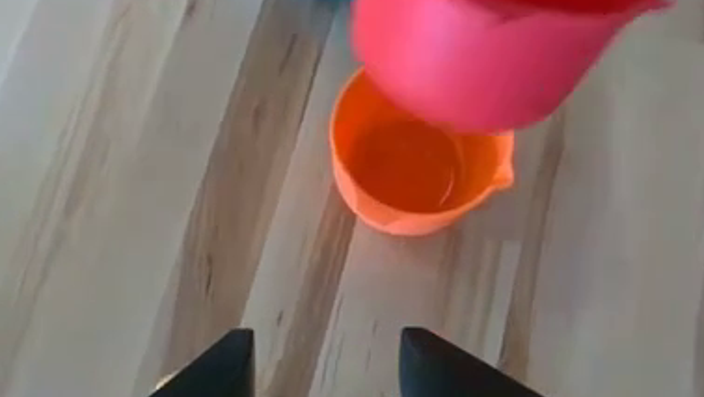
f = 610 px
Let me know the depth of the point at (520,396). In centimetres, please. Roughly 7.9cm.
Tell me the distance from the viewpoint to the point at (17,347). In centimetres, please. Somewhere near 29.6cm.
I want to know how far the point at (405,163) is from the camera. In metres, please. It's 0.343m away.
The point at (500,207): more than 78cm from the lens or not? No.
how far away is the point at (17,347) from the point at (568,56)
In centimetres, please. That's roughly 29.0cm.
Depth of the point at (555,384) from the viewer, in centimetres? About 31.3cm from the camera.
